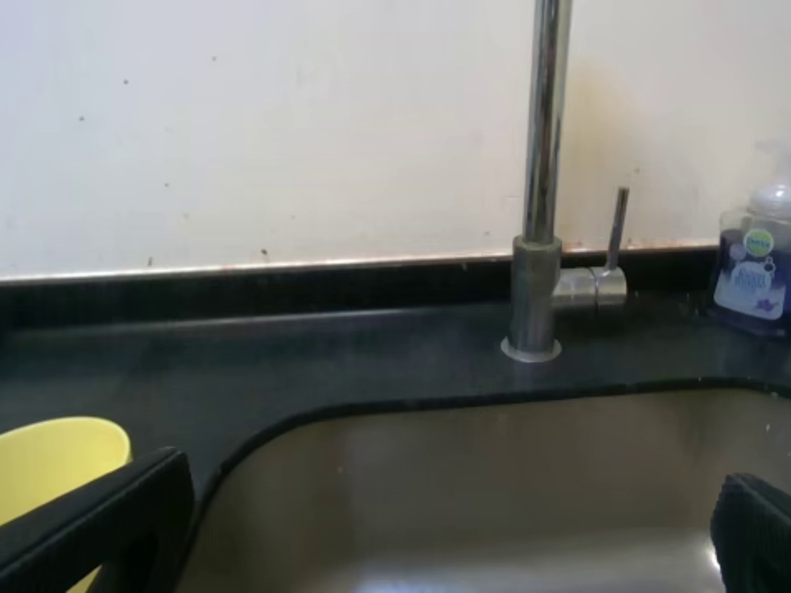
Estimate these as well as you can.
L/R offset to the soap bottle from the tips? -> 23.8 centimetres right
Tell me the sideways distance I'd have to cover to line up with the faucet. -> 5.6 centimetres right
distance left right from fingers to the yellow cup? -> 19.1 centimetres left
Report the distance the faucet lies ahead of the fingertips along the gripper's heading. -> 28.8 centimetres
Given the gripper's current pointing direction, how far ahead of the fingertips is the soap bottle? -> 32.0 centimetres
